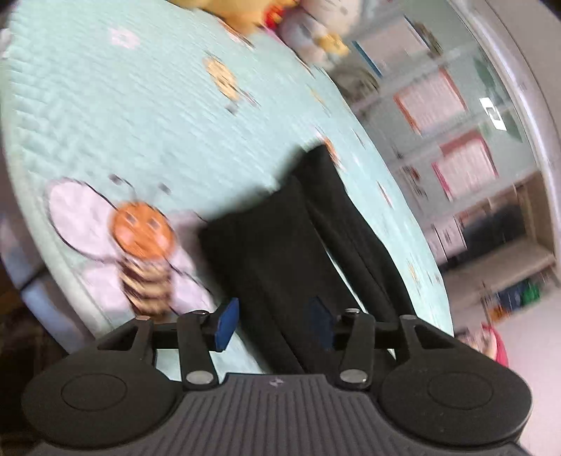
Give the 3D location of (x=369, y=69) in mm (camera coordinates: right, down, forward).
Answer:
(900, -1624, 2027)

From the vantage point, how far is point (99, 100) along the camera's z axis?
0.163 m

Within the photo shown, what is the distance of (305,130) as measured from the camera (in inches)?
20.85

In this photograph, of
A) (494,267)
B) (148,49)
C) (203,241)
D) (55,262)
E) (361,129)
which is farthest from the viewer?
(494,267)

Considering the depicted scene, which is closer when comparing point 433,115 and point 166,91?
point 166,91

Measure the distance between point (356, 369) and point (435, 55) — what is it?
2.835 meters

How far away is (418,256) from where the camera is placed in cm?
108.8

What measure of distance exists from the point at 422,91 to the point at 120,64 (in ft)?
8.636

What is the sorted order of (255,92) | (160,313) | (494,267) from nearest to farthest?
(160,313) < (255,92) < (494,267)

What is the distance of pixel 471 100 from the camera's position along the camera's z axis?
172.2cm

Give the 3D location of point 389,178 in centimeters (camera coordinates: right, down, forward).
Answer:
(62.5, -32.8, 132.4)

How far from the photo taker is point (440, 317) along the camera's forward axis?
1.099 m

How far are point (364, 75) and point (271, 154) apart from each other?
2412mm

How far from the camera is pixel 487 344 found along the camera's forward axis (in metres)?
1.462

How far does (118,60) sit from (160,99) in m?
0.075

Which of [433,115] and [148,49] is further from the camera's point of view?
[433,115]

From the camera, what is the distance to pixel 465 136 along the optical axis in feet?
6.251

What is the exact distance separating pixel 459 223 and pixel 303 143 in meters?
2.615

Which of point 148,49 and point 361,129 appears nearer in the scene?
point 148,49

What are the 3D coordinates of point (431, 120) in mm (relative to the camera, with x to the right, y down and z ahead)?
(1503, -1137, 2007)

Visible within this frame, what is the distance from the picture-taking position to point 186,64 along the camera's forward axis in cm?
28.5

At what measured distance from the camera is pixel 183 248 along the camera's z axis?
0.604 ft

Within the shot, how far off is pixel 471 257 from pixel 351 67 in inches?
124.35
